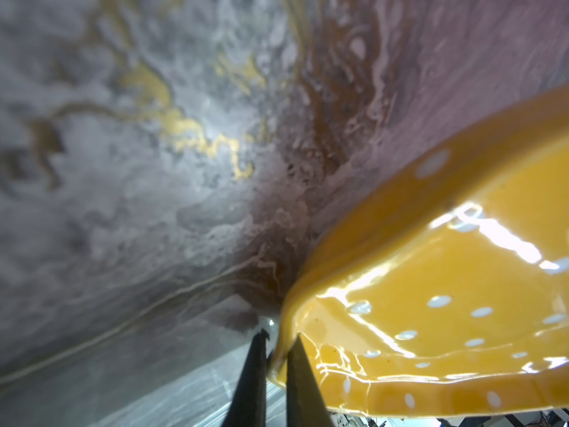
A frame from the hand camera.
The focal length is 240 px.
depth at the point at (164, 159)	0.04 m
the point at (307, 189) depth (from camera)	0.06 m
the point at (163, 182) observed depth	0.04 m
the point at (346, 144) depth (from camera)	0.06 m
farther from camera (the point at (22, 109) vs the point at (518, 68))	the point at (518, 68)
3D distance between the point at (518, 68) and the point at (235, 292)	0.13 m
